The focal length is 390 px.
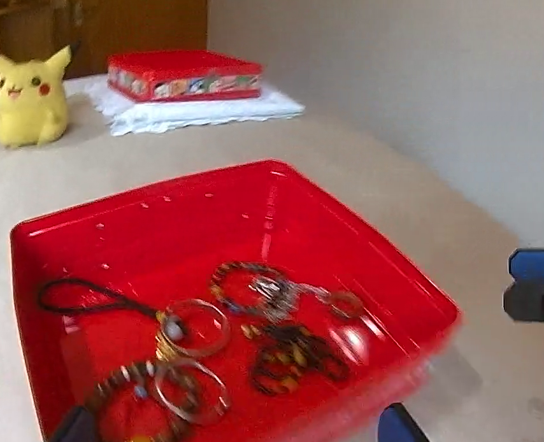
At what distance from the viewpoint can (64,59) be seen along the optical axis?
50.5cm

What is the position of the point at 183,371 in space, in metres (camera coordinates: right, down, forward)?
(-0.057, 0.097, 0.234)

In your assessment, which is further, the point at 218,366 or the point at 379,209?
the point at 379,209

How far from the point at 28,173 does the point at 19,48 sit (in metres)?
1.88

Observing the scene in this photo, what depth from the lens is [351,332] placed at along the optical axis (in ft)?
0.94

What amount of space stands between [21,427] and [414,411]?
26.5 cm

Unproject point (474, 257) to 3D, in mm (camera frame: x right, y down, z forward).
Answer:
(233, 32, 406)

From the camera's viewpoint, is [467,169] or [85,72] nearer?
[467,169]

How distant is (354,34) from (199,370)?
4.737ft

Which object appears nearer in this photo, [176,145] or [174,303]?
[174,303]

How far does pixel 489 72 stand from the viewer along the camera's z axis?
3.052ft

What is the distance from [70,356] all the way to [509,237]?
0.53 m

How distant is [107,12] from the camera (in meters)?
2.12

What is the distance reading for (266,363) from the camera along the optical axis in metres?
0.25

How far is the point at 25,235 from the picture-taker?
0.26 metres

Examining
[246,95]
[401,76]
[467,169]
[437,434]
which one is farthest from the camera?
[401,76]

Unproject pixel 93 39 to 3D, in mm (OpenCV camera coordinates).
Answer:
(-1097, -1244, 2168)

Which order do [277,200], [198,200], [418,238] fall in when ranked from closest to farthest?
[198,200] < [277,200] < [418,238]

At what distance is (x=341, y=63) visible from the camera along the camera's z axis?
1479 millimetres

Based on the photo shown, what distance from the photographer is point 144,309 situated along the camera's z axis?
0.912 ft

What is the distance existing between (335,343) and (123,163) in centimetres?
36.4

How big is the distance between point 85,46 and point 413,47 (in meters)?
2.00

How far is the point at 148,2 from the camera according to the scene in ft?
7.32
